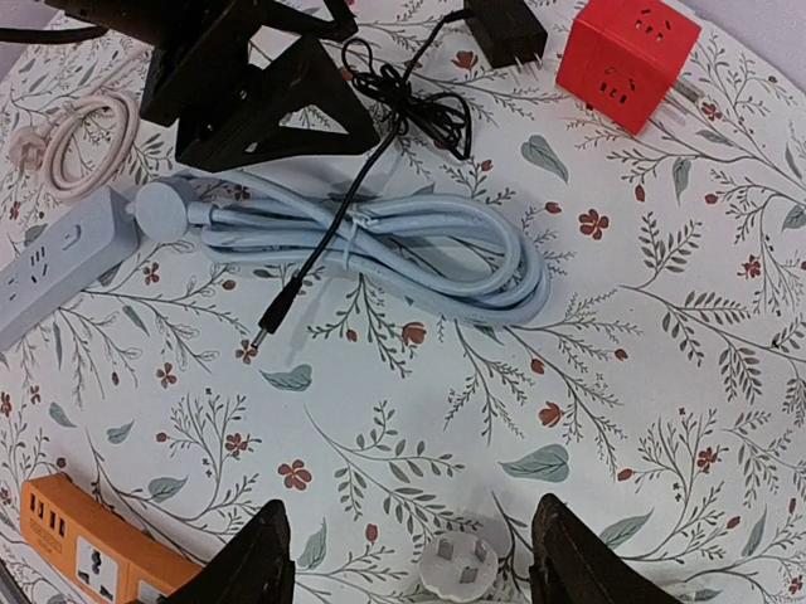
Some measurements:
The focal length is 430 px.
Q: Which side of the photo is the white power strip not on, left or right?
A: right
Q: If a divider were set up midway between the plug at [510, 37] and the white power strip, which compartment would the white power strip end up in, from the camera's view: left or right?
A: left
